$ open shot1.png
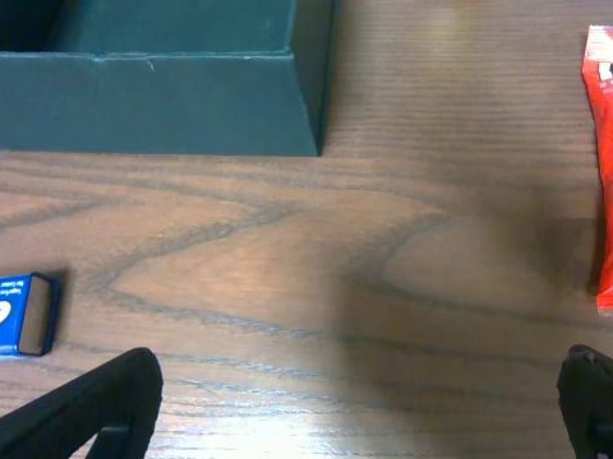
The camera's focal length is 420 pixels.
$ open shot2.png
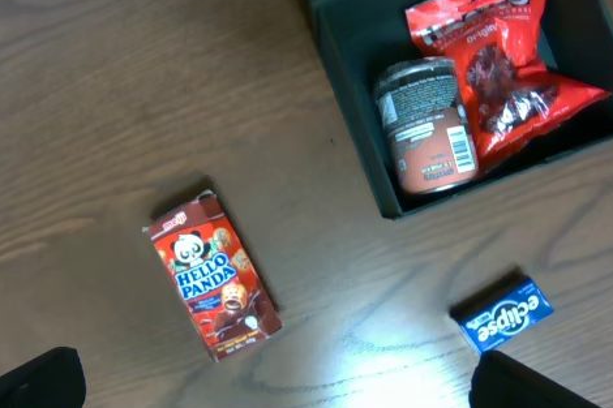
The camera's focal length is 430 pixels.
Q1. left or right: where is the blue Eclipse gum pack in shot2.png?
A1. right

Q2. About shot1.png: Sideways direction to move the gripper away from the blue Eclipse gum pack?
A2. right

